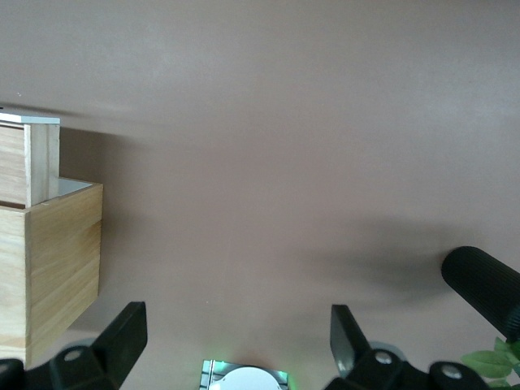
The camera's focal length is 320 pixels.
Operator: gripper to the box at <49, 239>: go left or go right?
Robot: left
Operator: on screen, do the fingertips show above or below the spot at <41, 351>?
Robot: above
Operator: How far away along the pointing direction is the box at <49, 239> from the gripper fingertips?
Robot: ~31.6 centimeters
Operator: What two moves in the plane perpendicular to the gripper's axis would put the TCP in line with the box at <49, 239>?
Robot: 31.3 centimeters to the left; 4.3 centimeters down
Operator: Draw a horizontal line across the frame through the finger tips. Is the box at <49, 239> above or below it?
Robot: above
